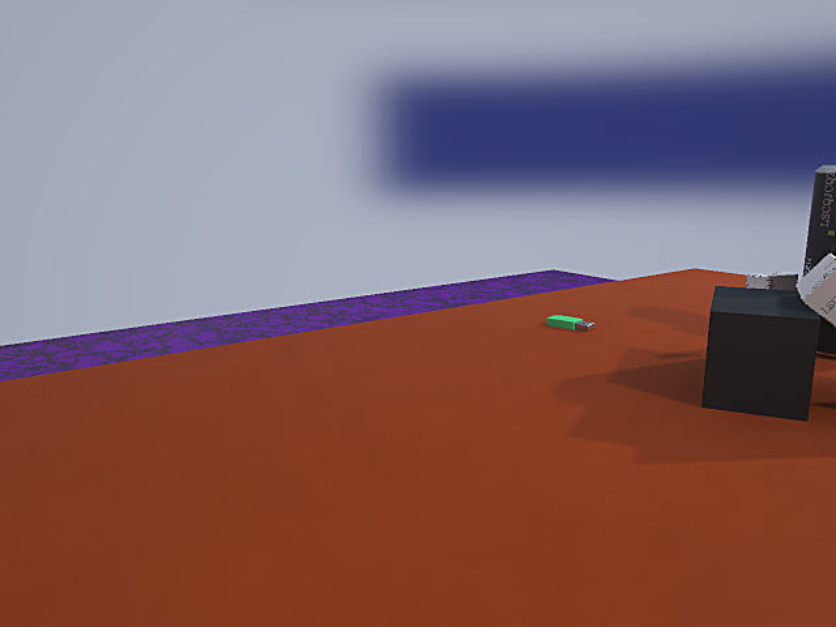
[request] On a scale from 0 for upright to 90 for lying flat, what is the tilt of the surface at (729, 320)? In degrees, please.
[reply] 1
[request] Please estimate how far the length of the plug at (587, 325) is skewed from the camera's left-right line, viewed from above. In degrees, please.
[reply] 42
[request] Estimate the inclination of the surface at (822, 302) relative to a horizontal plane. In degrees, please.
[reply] 90
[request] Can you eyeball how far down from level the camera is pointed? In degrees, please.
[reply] 13
